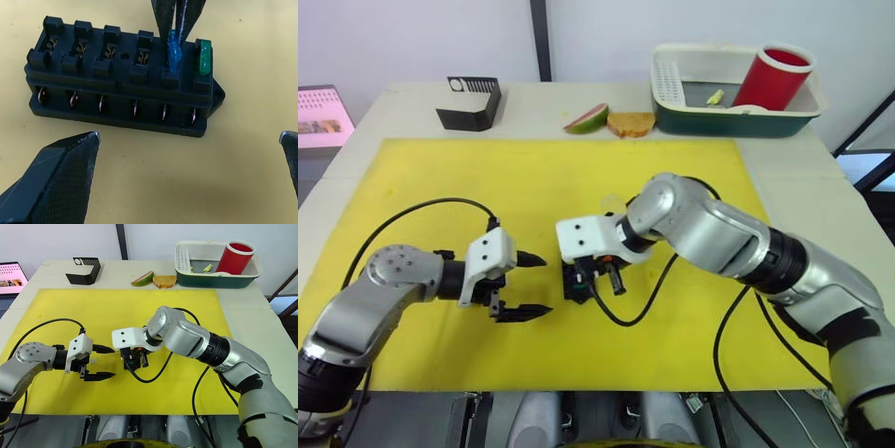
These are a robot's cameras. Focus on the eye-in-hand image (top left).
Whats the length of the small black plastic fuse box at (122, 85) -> 99 mm
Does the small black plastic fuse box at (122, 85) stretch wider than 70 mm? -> no
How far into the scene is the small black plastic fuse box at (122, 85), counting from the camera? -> 123 mm
